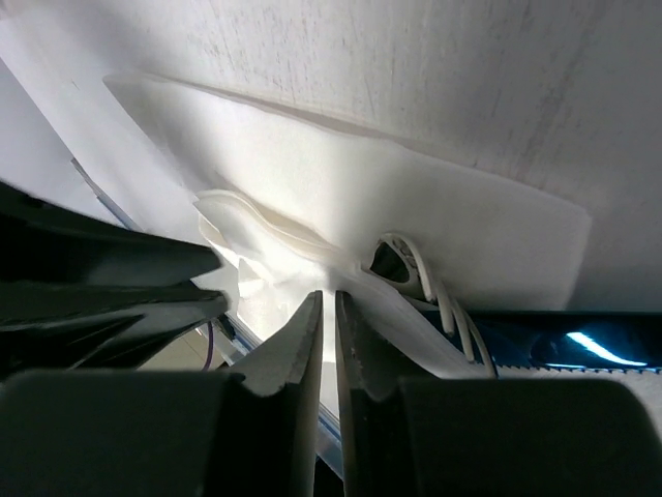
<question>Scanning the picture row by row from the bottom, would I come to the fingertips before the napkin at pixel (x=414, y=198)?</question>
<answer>yes</answer>
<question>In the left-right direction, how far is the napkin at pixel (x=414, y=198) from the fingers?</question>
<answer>right by 21 mm</answer>
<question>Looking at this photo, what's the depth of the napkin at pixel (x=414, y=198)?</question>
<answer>around 94 mm</answer>
